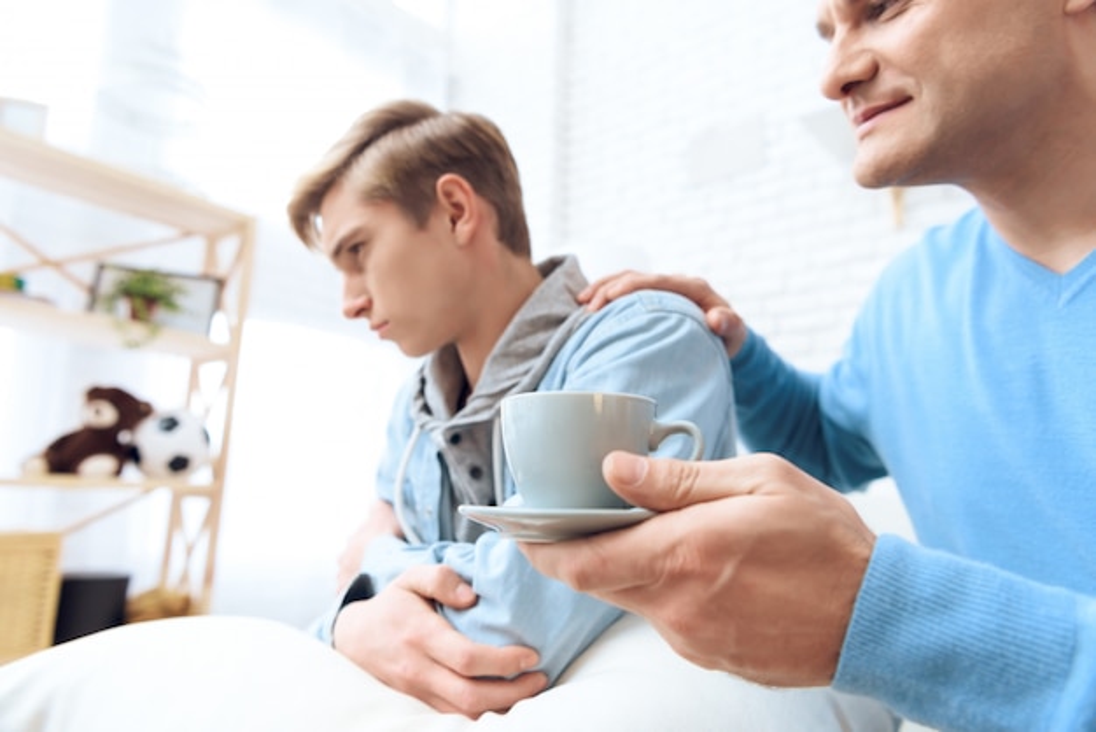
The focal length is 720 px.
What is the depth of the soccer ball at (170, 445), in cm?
175.0
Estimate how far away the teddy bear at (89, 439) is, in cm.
170.0
